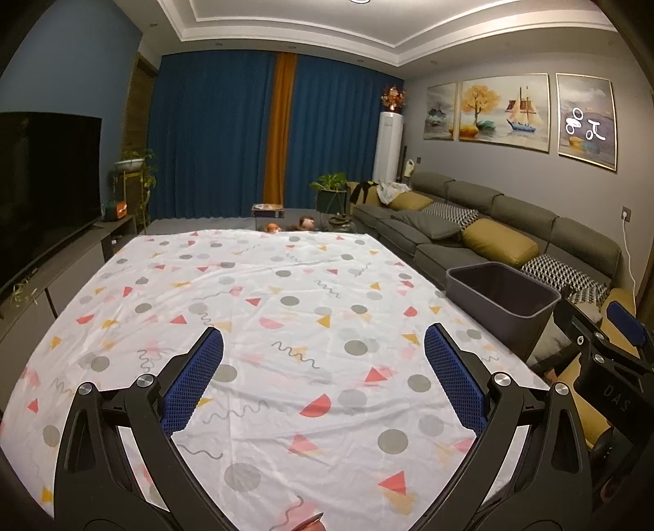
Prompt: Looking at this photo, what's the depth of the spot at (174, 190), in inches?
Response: 111 inches.

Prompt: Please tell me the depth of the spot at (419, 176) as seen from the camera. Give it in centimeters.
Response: Somewhere near 285 centimeters.

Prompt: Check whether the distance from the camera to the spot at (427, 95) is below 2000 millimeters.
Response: Nope

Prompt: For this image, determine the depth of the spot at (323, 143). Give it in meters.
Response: It's roughly 3.19 meters from the lens.

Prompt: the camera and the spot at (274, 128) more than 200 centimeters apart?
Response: Yep

